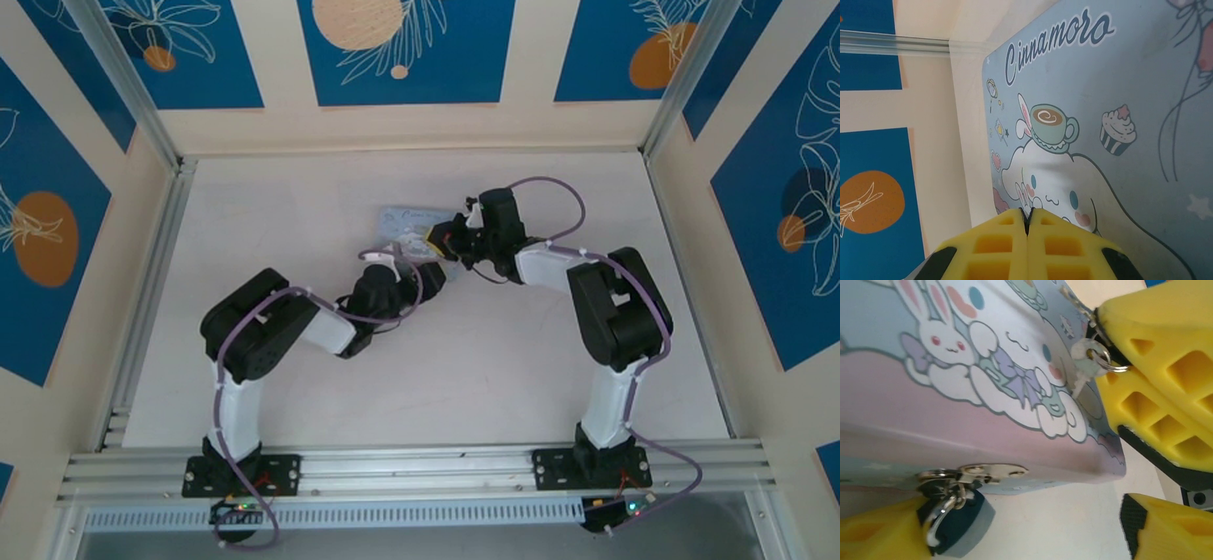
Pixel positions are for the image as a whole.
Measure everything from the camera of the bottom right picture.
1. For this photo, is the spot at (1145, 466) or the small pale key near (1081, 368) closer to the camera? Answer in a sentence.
Looking at the spot at (1145, 466) and the small pale key near (1081, 368), what sits nearer the lens is the small pale key near (1081, 368).
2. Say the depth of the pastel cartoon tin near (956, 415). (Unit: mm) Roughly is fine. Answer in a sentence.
The picture puts the pastel cartoon tin near (956, 415) at a depth of 49 mm.
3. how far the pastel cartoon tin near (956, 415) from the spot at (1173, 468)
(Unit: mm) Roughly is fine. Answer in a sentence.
The distance from the pastel cartoon tin near (956, 415) to the spot at (1173, 468) is 77 mm.
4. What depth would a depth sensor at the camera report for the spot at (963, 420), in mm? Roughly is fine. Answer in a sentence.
Relative to the camera, the spot at (963, 420) sits at a depth of 50 mm.
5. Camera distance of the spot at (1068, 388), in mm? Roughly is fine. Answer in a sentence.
Looking through the camera, the spot at (1068, 388) is about 92 mm away.
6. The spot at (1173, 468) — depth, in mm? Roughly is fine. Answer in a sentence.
The spot at (1173, 468) appears at a camera distance of 81 mm.
